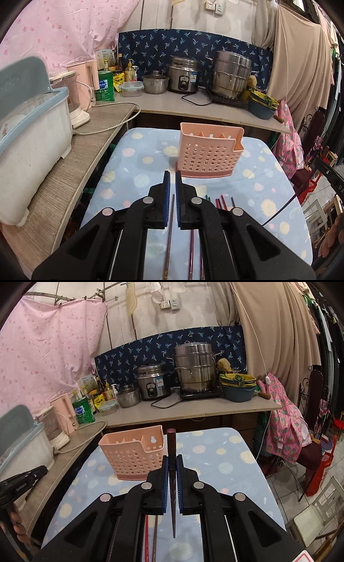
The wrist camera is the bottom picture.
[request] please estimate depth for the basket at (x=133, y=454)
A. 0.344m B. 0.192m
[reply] A
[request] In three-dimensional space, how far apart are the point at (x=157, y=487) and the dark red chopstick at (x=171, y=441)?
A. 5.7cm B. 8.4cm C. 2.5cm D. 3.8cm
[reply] D
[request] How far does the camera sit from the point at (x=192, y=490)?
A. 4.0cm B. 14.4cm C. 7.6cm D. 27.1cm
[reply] C
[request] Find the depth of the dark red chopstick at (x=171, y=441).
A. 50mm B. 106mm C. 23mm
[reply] B
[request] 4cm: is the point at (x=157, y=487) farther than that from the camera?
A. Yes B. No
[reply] A
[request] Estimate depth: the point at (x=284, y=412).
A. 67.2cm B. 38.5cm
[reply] A
